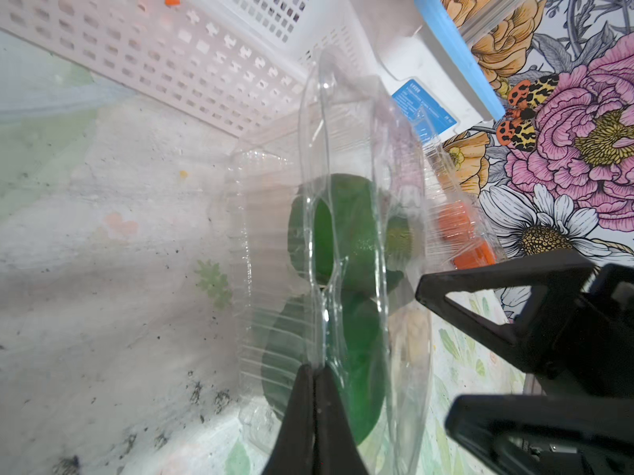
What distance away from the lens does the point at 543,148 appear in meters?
0.594

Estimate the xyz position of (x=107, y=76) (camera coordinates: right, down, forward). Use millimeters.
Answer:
(-151, -109, 190)

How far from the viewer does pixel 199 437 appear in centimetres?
14.8

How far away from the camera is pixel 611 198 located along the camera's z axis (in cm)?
53.1

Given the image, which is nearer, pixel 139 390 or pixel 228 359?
pixel 139 390

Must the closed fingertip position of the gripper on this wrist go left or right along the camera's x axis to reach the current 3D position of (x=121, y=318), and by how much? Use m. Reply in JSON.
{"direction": "left", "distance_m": 0.105}

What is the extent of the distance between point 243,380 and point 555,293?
0.603 ft

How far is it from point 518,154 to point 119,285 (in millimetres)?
783

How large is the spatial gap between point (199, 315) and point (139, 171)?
0.325 feet

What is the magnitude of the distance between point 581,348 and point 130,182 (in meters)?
0.274

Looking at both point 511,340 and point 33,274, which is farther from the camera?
point 511,340

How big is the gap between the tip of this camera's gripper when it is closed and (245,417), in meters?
0.099

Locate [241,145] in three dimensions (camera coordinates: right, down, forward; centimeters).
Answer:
(-6.9, -7.9, 24.1)

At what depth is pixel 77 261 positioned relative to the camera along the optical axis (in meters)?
0.140

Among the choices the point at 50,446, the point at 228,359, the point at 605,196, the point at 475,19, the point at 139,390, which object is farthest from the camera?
the point at 475,19

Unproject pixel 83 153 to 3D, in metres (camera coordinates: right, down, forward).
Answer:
(-0.142, -0.048, 0.160)

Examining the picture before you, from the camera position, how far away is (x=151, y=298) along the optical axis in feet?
0.514

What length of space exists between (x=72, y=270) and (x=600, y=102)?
2.774ft

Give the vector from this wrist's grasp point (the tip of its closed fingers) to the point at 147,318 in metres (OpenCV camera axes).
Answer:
(-0.095, -0.005, 0.055)

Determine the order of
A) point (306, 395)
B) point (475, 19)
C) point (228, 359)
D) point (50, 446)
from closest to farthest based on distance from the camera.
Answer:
1. point (306, 395)
2. point (50, 446)
3. point (228, 359)
4. point (475, 19)

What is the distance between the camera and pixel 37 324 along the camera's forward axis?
0.402ft

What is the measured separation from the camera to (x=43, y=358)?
0.120 meters

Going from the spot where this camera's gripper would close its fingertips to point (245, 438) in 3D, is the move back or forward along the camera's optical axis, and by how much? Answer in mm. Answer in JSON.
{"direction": "forward", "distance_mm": 65}

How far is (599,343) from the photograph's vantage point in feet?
0.432

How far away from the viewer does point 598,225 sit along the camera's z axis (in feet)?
1.796

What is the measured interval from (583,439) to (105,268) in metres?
0.210

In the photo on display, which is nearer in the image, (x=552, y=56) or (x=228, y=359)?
(x=228, y=359)
